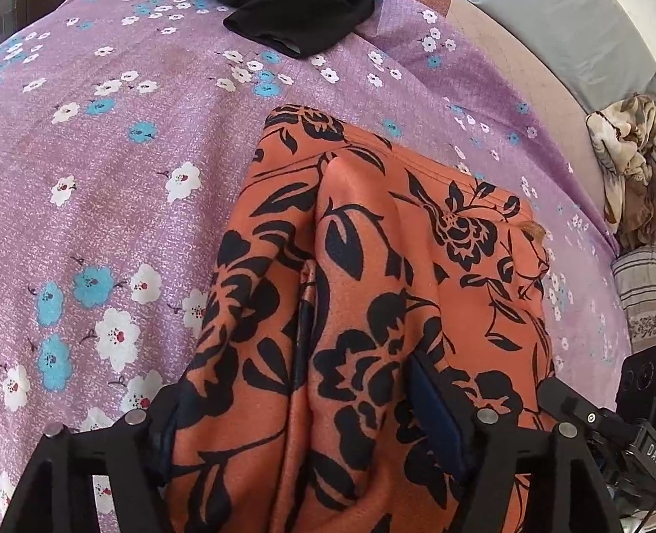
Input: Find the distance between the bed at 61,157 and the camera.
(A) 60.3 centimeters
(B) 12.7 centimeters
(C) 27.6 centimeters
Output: (B)
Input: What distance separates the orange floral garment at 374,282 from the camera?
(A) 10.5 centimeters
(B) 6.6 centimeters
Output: (A)
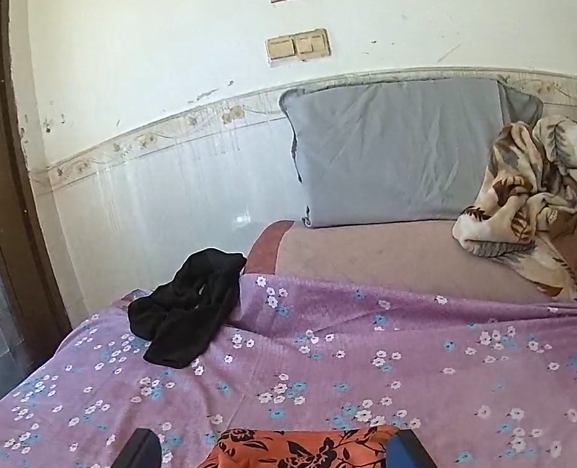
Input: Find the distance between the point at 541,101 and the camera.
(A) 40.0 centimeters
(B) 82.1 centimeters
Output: (B)
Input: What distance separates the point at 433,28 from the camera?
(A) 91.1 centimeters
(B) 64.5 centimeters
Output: (A)
